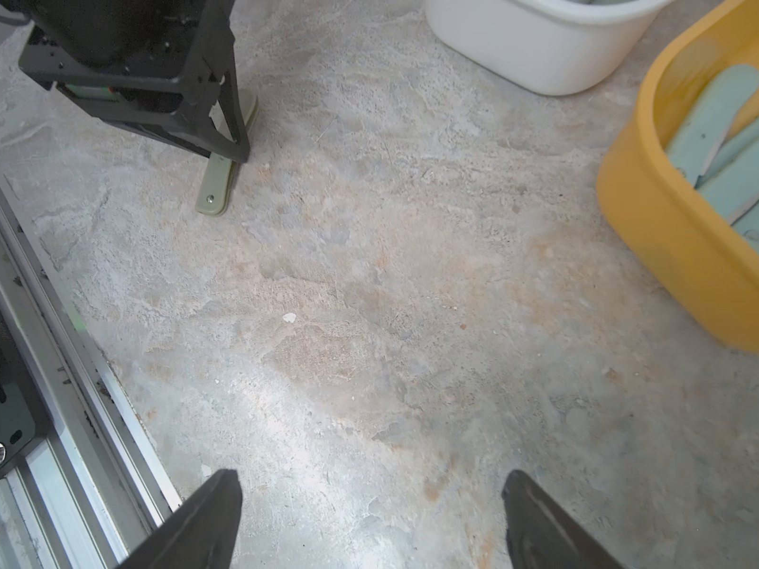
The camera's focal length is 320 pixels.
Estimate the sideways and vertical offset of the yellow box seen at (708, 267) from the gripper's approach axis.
6.2in right, then 1.3in up
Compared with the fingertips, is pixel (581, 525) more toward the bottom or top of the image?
bottom
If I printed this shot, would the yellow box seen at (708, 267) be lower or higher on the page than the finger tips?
higher
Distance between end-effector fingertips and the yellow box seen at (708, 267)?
around 7.1in
